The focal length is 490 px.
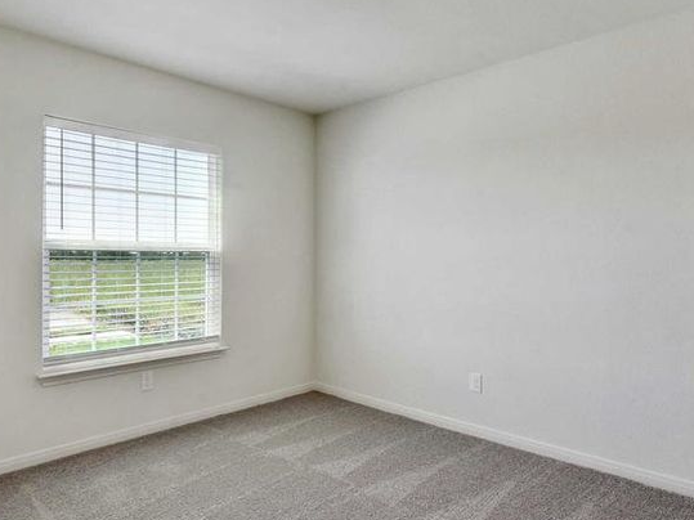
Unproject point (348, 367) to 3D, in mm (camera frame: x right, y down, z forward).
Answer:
(13, 917, 4241)

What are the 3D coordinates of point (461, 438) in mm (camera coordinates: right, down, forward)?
(779, 1208, 3373)

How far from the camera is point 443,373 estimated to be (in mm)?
3593

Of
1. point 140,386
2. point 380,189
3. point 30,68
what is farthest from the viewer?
point 380,189

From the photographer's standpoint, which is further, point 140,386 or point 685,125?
point 140,386

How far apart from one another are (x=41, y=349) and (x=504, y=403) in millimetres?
2887

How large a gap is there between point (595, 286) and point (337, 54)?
6.91 feet

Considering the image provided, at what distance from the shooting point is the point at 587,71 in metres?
2.89

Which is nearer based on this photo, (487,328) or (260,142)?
(487,328)

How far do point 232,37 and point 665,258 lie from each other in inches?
106

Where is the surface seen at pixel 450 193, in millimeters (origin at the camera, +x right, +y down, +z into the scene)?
(742, -479, 3553)

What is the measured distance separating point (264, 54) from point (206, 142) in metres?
0.88

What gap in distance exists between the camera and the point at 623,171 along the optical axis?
2776mm

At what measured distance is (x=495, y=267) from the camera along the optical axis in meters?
3.32

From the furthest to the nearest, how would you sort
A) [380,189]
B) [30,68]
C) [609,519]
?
[380,189] > [30,68] > [609,519]

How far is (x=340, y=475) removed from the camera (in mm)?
2806

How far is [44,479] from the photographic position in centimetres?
272

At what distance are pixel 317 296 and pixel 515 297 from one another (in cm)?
187

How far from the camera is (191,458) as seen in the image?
3.00 metres

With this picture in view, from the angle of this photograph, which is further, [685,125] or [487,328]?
[487,328]

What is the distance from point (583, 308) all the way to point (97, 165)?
3.12 meters

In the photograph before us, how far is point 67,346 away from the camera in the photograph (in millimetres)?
3027

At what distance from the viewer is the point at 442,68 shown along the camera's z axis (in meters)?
3.36
